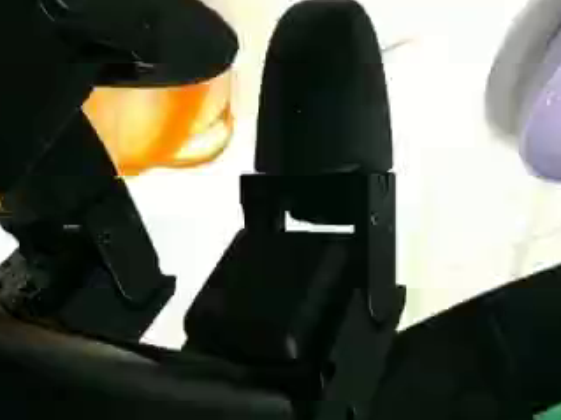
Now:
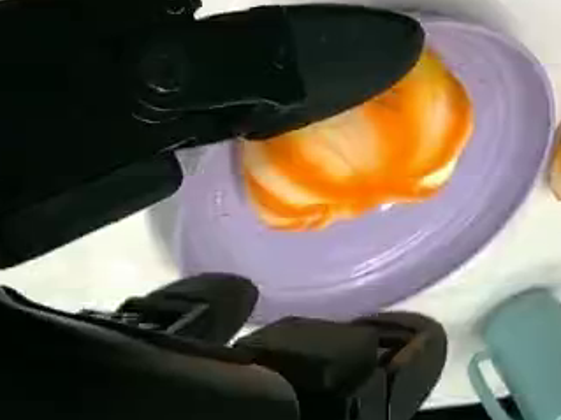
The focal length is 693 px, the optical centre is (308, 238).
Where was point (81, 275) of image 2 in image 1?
[418, 158]
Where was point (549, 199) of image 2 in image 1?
out of view
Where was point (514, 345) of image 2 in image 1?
out of view
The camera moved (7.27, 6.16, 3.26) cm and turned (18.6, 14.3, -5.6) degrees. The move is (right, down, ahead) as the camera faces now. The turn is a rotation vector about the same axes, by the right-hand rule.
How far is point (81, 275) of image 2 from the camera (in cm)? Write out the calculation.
Match in image 1: (418, 158)
Lens distortion: small
Corrected for the turn = (418, 158) rotated by (-18.6, -14.3, 5.6) degrees = (239, 389)
Disparity in x = 239 − 81 = 158 px
Pixels from centre = 239 − 308 = -69 px
Depth = (focal length × move right − pixels from centre × move ahead) ÷ disparity = (693 × 7.27 − (-69) × 3.26) ÷ 158 = (5038.11 − (-224.94)) ÷ 158 = 5263.05 ÷ 158 = 33.3 cm
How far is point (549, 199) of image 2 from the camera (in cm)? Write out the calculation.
Match in image 1: out of view, so can't triangulate
Depth ≈ 43.5 cm
